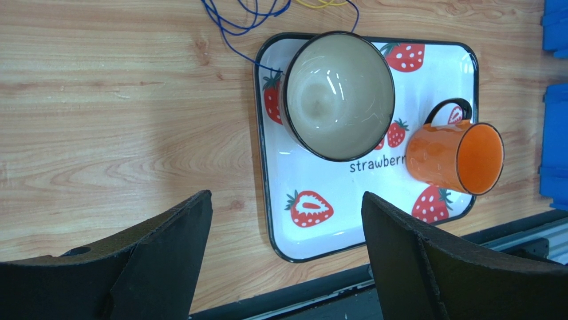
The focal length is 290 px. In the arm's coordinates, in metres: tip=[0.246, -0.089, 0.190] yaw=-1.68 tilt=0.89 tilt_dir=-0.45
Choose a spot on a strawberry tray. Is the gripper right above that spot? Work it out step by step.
Strawberry tray: at (316, 187)
Going straight down, the gripper lands at: (224, 171)
Error right in the picture ≈ 0.114 m
Error up in the picture ≈ -0.022 m
Picture right, in the arm's axes = (cos(yaw), sin(yaw)) = (cos(-1.68), sin(-1.68)) = (-0.109, -0.994)
Picture up, in the arm's axes = (-sin(yaw), cos(yaw)) = (0.994, -0.109)
Move = error right · picture right + error up · picture up = 0.114 · (-0.109, -0.994) + (-0.022) · (0.994, -0.109) = (-0.034, -0.111) m
Goal = tip + move = (0.246, -0.089) + (-0.034, -0.111) = (0.212, -0.200) m
Distance to move = √((-0.034)² + (-0.111)²) = 0.116 m
Lined up (within 0.02 m)? 0.116 ≥ 0.02, so no
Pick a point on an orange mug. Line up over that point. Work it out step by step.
Orange mug: at (454, 151)
Going straight down, the gripper lands at: (224, 171)
Error right in the picture ≈ 0.253 m
Error up in the picture ≈ 0.025 m
Picture right, in the arm's axes = (cos(yaw), sin(yaw)) = (cos(-1.68), sin(-1.68)) = (-0.109, -0.994)
Picture up, in the arm's axes = (-sin(yaw), cos(yaw)) = (0.994, -0.109)
Move = error right · picture right + error up · picture up = 0.253 · (-0.109, -0.994) + 0.025 · (0.994, -0.109) = (-0.003, -0.254) m
Goal = tip + move = (0.246, -0.089) + (-0.003, -0.254) = (0.243, -0.343) m
Distance to move = √((-0.003)² + (-0.254)²) = 0.254 m
Lined up already (within 0.02 m)? 0.254 ≥ 0.02, so no
